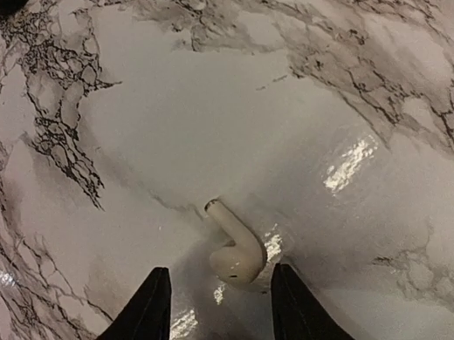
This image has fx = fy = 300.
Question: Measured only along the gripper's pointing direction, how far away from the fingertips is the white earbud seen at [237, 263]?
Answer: 6 millimeters.

